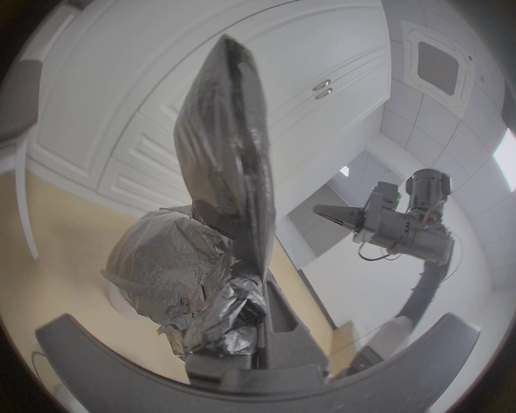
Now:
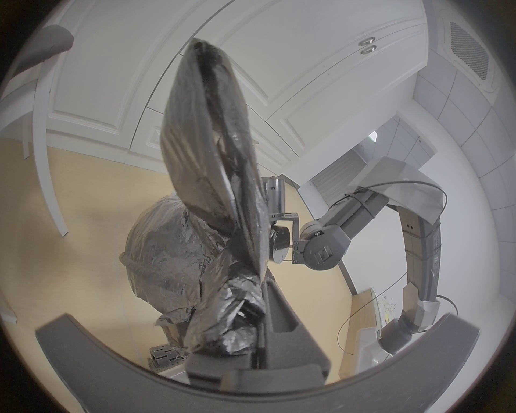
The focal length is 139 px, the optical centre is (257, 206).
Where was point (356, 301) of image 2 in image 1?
[336, 338]
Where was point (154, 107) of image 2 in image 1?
[117, 156]
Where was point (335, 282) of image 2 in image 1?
[312, 319]
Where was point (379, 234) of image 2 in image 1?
[355, 266]
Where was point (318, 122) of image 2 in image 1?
[276, 168]
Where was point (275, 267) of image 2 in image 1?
hidden
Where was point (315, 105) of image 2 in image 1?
[271, 152]
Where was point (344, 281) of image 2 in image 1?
[323, 316]
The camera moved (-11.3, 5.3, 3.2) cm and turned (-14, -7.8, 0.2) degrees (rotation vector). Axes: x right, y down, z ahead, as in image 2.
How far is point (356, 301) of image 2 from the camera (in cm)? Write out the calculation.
Match in image 1: (336, 338)
Lens distortion: too large to triangulate
Depth ≈ 145.6 cm
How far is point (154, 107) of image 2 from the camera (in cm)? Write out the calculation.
Match in image 1: (117, 156)
Lens distortion: too large to triangulate
Depth ≈ 30.6 cm
